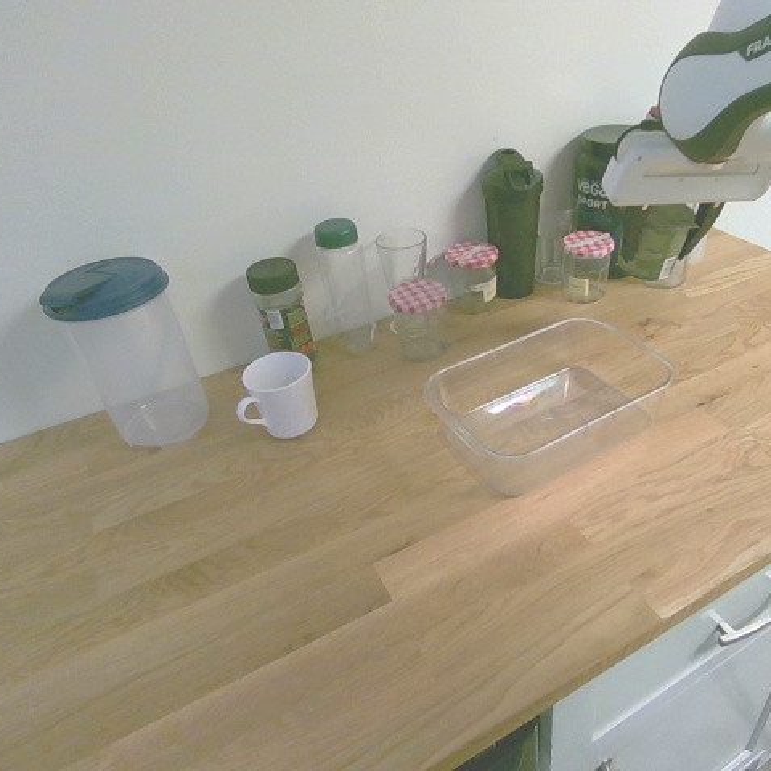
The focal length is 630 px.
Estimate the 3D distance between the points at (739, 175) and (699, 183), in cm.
4.6
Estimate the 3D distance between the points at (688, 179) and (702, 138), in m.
0.200
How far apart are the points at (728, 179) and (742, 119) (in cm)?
25.0
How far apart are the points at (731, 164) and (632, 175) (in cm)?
11.6
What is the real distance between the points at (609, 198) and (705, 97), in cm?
21.2
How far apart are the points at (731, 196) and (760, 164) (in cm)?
4.4
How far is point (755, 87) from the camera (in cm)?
45.4
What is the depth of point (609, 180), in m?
0.690
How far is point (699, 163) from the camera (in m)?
0.533
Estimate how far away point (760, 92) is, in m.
0.451
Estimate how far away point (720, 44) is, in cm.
47.6
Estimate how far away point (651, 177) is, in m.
0.685
